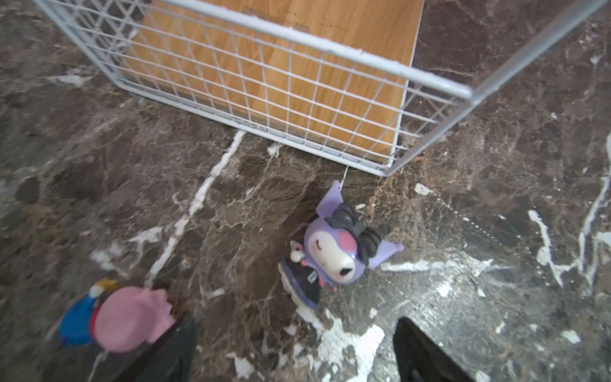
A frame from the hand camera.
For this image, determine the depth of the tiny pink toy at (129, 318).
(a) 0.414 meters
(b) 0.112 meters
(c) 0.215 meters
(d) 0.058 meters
(b)
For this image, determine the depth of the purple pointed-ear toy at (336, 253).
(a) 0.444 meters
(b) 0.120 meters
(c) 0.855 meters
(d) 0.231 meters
(b)
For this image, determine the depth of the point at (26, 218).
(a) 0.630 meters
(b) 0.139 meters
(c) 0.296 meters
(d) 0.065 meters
(b)
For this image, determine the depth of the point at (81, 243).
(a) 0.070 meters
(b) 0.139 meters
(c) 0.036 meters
(b)
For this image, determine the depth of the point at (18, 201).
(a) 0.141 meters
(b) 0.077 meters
(a)
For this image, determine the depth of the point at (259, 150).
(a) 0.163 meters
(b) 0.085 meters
(a)
